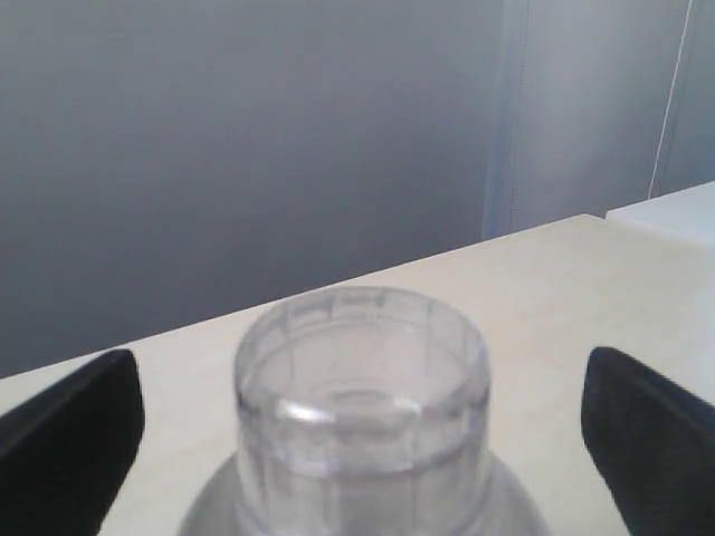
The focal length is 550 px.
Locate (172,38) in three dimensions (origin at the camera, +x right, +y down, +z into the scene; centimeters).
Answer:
(-24.6, -27.6, 74.7)

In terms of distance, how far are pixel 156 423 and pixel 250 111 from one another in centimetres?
53.8

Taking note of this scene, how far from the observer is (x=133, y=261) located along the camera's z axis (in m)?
0.811

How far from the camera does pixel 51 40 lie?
2.215ft

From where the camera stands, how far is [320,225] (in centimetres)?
96.6

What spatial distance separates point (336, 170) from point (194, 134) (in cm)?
25.3

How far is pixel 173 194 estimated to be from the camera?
2.663ft

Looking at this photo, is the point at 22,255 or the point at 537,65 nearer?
the point at 22,255

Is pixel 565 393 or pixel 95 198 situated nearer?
pixel 565 393

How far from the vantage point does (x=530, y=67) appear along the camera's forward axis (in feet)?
3.646

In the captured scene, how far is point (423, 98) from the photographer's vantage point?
1004mm

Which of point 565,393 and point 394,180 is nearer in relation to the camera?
point 565,393

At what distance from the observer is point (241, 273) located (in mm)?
914

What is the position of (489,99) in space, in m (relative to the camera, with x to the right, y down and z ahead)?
(0.266, -0.284, 1.093)

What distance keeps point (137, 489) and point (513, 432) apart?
25.9 cm

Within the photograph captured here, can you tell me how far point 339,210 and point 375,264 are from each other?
0.150 metres

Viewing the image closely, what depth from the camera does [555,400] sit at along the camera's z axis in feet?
1.442
